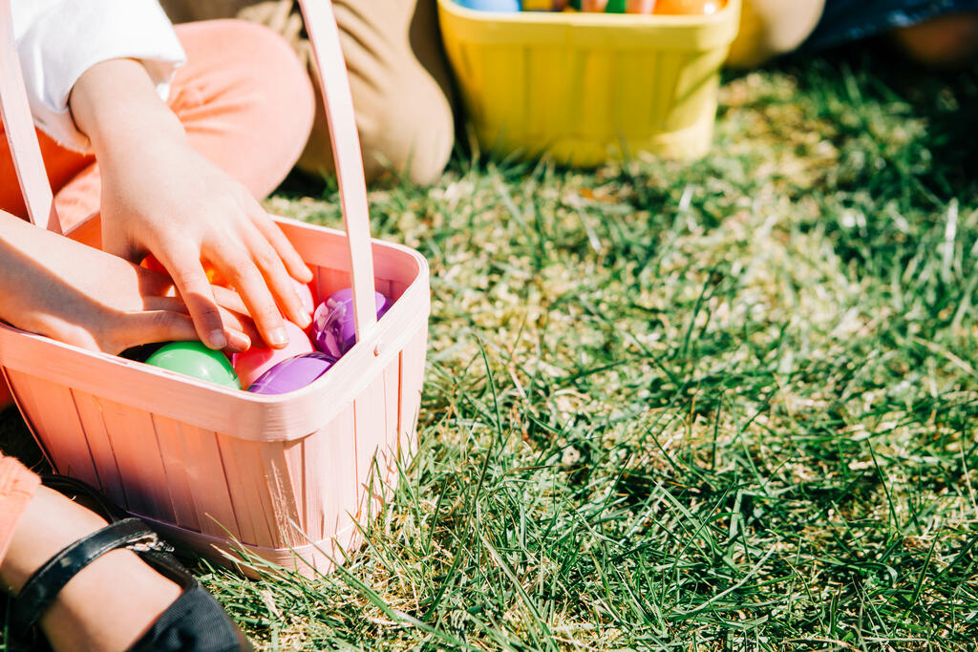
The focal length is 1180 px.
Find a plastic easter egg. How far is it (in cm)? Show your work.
Location: (196, 363)
Edge pixels: (154, 353), (237, 374)
Size in the image = √((237 − 154)² + (374 − 353)²) = 86 px
Actual size ≈ 4.7 cm
Distance from the camera = focal length × actual size / size in the image = 1180 × 4.7 / 86 = 64.5 cm
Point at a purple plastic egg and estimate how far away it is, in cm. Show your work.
Location: (292, 373)
Edge pixels: (247, 390), (334, 358)
Size in the image = √((334 − 247)² + (390 − 358)²) = 93 px
Actual size ≈ 5.2 cm
Distance from the camera = focal length × actual size / size in the image = 1180 × 5.2 / 93 = 66.0 cm
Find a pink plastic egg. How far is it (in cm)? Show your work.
Location: (270, 356)
Edge pixels: (237, 371), (307, 336)
Size in the image = √((307 − 237)² + (371 − 336)²) = 78 px
Actual size ≈ 4.5 cm
Distance from the camera = focal length × actual size / size in the image = 1180 × 4.5 / 78 = 68.1 cm
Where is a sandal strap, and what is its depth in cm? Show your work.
Location: (74, 563)
Edge pixels: (10, 610), (144, 524)
Size in the image = √((144 − 10)² + (610 − 524)²) = 159 px
Actual size ≈ 8.3 cm
Distance from the camera = focal length × actual size / size in the image = 1180 × 8.3 / 159 = 61.6 cm
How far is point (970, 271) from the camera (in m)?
0.932
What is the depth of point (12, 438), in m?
0.751
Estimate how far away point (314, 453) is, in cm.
62.7
